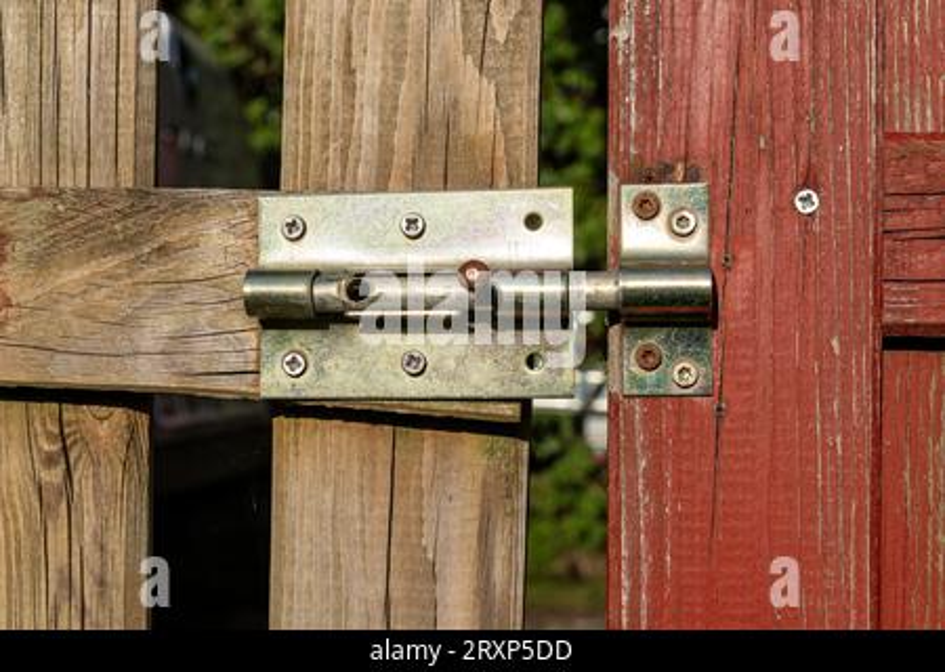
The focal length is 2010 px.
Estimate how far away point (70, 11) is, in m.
0.709
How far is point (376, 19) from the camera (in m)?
0.686
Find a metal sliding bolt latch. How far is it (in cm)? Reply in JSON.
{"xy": [467, 282], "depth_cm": 65.5}
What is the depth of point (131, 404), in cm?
71.2
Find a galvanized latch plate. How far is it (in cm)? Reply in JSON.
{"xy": [414, 253], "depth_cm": 66.9}
